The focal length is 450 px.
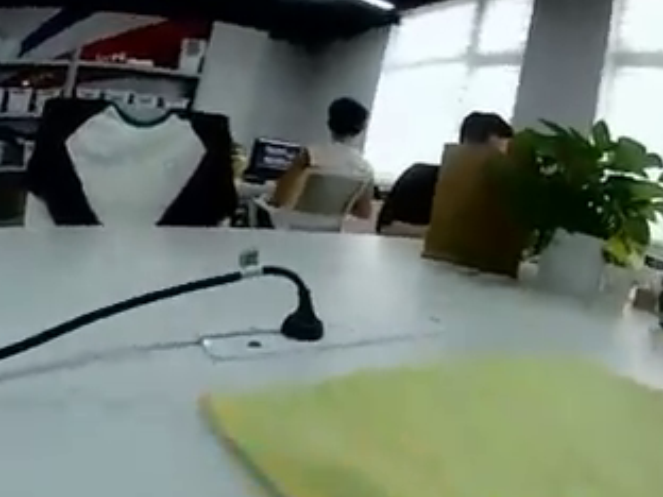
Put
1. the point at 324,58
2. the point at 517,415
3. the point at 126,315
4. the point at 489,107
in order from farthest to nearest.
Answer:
the point at 324,58 → the point at 489,107 → the point at 126,315 → the point at 517,415

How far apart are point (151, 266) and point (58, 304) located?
186 mm

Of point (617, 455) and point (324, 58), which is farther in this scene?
point (324, 58)

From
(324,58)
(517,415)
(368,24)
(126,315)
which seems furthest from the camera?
(324,58)

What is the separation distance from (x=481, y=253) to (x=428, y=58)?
3350 mm

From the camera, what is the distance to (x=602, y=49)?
224.8 centimetres

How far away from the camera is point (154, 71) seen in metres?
4.356

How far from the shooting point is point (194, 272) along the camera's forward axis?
1.791 feet

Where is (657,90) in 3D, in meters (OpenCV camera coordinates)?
(1.809, -1.020, 1.982)

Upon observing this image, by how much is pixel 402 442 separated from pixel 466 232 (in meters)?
0.738

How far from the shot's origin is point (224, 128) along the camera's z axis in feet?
3.281

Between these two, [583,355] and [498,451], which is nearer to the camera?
[498,451]

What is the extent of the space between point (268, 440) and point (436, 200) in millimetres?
816

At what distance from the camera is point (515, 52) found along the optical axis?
2.905 meters

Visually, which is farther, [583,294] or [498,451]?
[583,294]

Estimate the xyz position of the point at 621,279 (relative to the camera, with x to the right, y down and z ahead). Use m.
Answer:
(0.555, 0.045, 0.731)

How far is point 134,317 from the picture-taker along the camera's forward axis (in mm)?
370

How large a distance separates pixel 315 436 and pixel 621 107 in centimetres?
278.9

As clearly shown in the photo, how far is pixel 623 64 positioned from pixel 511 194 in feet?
7.189

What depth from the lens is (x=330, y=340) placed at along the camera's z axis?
379mm

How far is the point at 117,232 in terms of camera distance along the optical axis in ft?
2.417

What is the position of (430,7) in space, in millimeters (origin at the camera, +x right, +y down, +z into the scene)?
(799, -2299, 3706)

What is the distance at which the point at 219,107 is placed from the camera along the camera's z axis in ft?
15.832
